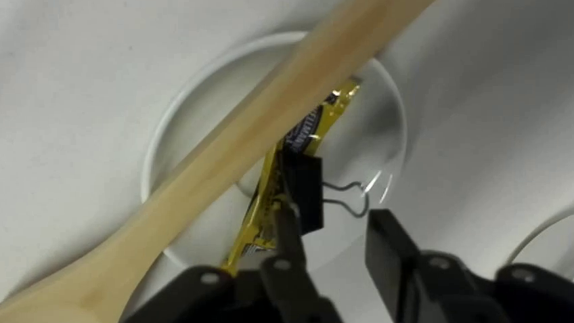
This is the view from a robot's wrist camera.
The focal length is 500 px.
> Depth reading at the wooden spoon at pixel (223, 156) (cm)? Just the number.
18.2
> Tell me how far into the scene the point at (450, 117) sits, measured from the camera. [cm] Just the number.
26.3
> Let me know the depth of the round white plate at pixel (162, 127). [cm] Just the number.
18.9
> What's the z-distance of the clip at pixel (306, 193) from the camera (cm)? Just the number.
20.0
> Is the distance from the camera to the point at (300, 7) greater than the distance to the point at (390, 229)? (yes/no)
yes
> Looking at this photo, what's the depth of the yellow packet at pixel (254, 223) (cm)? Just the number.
21.4
